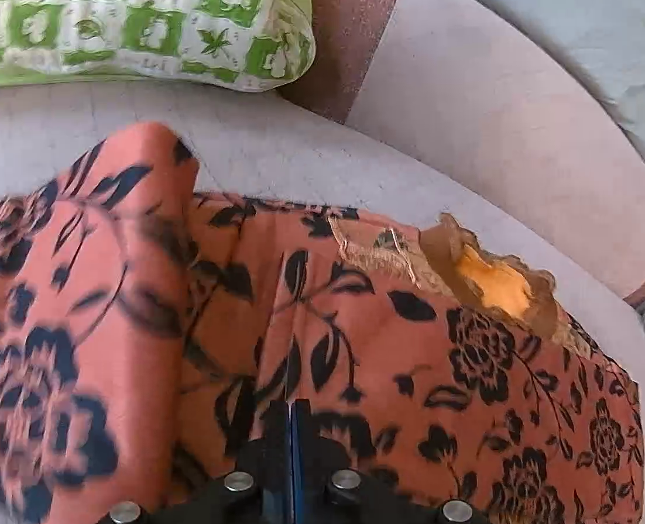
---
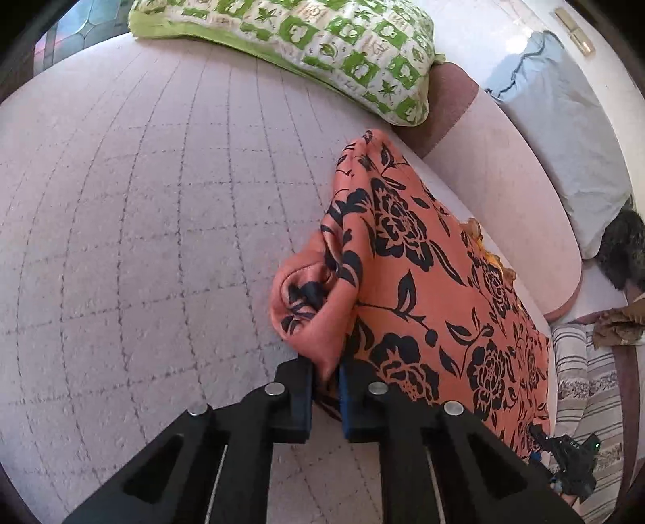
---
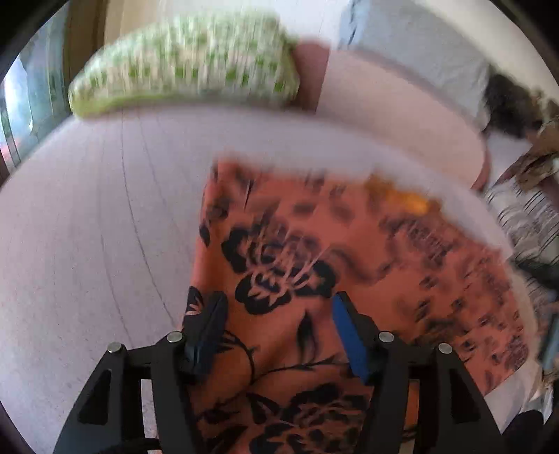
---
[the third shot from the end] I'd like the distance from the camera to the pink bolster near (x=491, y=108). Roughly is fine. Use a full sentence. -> By my estimate, the pink bolster near (x=491, y=108) is 36 centimetres from the camera.
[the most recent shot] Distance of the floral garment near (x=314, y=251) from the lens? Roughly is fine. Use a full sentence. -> Along the camera's viewing axis, the floral garment near (x=314, y=251) is 15 centimetres out.
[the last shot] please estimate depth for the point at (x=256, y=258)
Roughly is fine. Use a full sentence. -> The z-distance from the camera to the point at (x=256, y=258) is 13 centimetres.
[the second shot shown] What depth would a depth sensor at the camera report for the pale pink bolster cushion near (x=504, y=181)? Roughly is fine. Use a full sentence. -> By my estimate, the pale pink bolster cushion near (x=504, y=181) is 37 centimetres from the camera.
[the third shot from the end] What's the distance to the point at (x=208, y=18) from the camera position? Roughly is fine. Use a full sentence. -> The camera sees the point at (x=208, y=18) at a depth of 21 centimetres.
